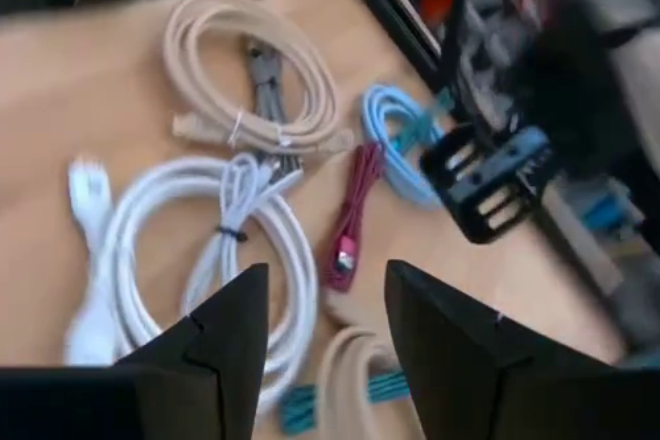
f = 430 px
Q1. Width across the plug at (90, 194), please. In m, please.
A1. The plug at (90, 194): about 0.019 m.

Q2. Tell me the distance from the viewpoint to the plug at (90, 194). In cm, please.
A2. Looks like 21.2 cm.

